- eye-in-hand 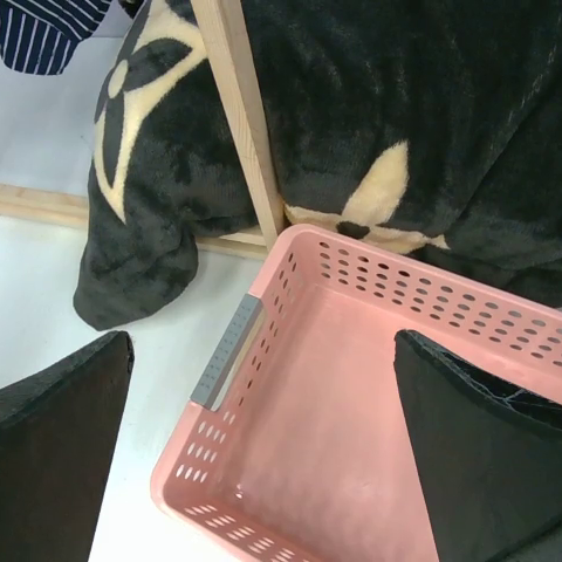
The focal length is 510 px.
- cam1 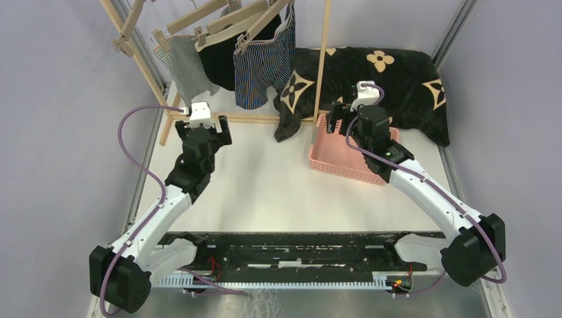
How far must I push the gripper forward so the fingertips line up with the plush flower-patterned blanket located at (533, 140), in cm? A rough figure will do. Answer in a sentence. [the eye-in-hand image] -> It's 15 centimetres.
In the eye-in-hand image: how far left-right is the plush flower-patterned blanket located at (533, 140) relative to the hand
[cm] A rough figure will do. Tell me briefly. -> Estimate: 14 centimetres to the right.
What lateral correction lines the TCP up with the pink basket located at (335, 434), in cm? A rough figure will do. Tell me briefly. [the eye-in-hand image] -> Maybe 5 centimetres to the right.
